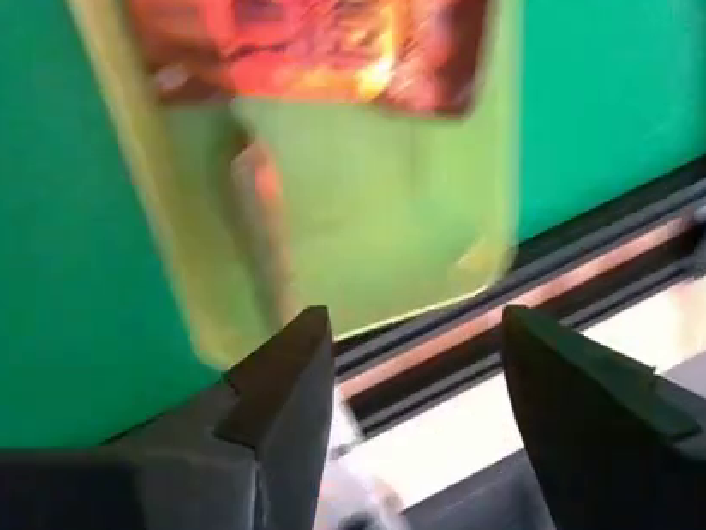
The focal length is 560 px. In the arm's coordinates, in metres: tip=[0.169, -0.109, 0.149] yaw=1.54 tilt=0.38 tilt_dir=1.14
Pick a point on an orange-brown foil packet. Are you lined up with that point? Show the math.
Orange-brown foil packet: at (290, 11)
Where the gripper would land: (271, 116)
Gap right in the picture ≈ 0.004 m
Gap up in the picture ≈ 0.044 m
Picture right, in the arm's axes = (cos(yaw), sin(yaw)) = (cos(1.54), sin(1.54)) = (0.031, 1.000)
Picture up, in the arm's axes = (-sin(yaw), cos(yaw)) = (-1.000, 0.031)
Move = gap right · picture right + gap up · picture up = 0.004 · (0.031, 1.000) + 0.044 · (-1.000, 0.031) = (-0.044, 0.005) m
Goal = tip + move = (0.169, -0.109) + (-0.044, 0.005) = (0.125, -0.104) m
Distance to move = √((-0.044)² + 0.005²) = 0.044 m
Lined up (within 0.02 m)? 0.044 ≥ 0.02, so no
